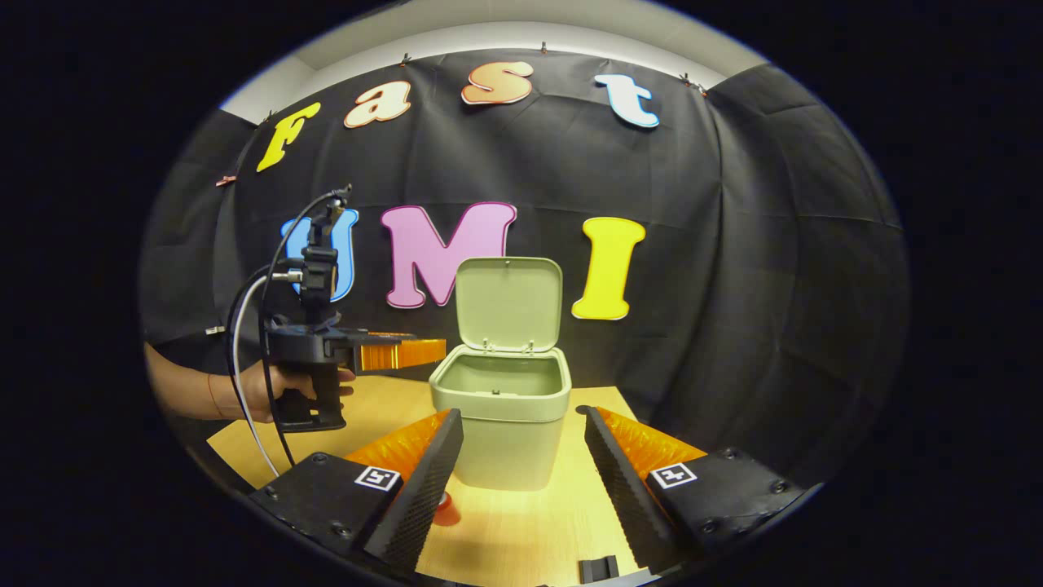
If I drew a straight line from the bin lid seen at column 508, row 286 to the garbage bin seen at column 501, row 377, how long would it be? A rough figure will do.
23 centimeters

Please tell me whether the garbage bin seen at column 501, row 377 or the bin lid seen at column 508, row 286 is farther from the camera.
the garbage bin

The bin lid seen at column 508, row 286 width? A rough figure will do.
19 centimeters

